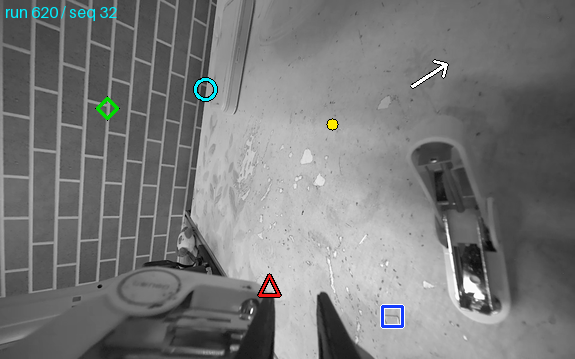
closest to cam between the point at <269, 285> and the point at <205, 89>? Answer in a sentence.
From the camera's viewpoint, the closer of the point at <269, 285> and the point at <205, 89> is the point at <269, 285>.
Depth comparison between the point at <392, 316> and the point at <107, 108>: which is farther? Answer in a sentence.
Of the point at <392, 316> and the point at <107, 108>, the one sitting further away is the point at <107, 108>.
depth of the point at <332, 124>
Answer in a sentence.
The point at <332, 124> has a depth from the camera of 8.6 in.
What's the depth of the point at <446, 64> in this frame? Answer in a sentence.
In this image, the depth of the point at <446, 64> is roughly 5.6 in.
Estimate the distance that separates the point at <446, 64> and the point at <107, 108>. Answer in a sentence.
The actual distance between the point at <446, 64> and the point at <107, 108> is close to 27.4 in.
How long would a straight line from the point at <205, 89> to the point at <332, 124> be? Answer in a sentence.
In the real scene, the point at <205, 89> and the point at <332, 124> are separated by 22.7 in, point to point.
